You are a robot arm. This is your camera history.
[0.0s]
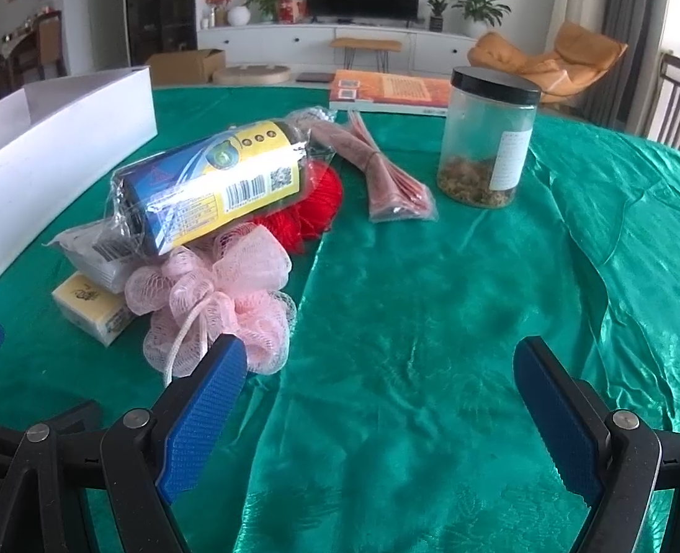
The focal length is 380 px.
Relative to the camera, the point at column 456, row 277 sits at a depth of 26.7 cm.
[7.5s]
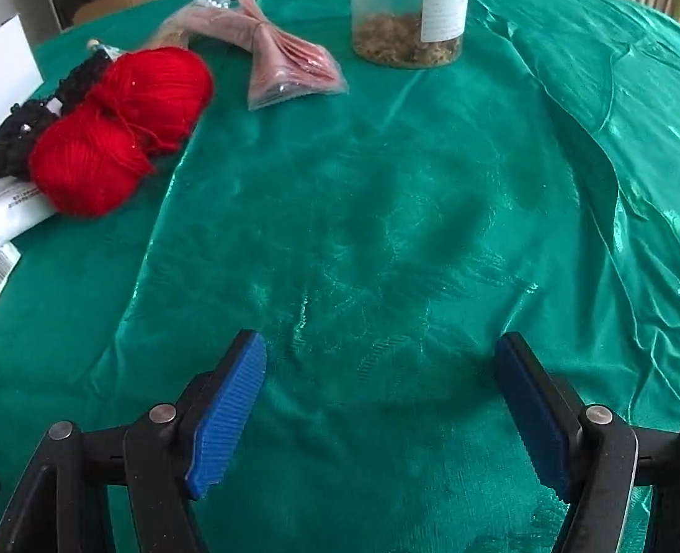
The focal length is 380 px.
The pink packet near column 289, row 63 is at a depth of 19.2 cm.
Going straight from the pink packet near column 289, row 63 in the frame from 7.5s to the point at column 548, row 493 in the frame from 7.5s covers 23.2 cm.
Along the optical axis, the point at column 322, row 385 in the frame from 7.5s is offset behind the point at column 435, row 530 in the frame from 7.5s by 2.9 cm.
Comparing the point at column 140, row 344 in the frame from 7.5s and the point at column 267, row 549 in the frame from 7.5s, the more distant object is the point at column 140, row 344 in the frame from 7.5s.
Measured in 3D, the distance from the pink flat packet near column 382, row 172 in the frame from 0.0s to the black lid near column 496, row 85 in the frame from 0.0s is 12.5 cm.
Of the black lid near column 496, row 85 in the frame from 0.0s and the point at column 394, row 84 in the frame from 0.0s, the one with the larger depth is the point at column 394, row 84 in the frame from 0.0s.
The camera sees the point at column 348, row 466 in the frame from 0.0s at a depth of 16.9 cm.
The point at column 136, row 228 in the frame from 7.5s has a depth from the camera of 16.5 cm.
